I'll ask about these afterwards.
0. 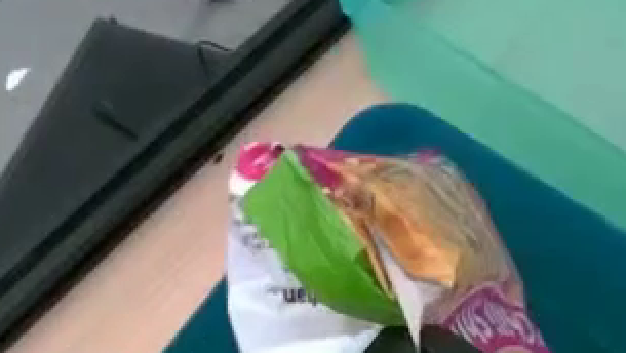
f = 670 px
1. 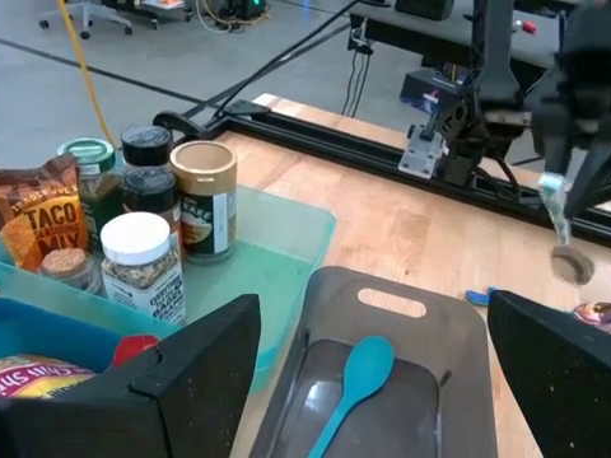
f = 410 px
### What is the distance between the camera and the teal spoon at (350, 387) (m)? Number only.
0.333

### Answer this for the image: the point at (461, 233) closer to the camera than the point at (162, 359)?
no

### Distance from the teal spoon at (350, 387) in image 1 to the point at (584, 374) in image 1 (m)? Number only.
0.286

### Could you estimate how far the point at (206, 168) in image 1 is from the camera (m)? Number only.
0.374

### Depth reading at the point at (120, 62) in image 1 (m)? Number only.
3.184

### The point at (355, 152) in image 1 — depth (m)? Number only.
0.634

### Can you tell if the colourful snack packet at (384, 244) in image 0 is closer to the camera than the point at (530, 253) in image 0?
yes

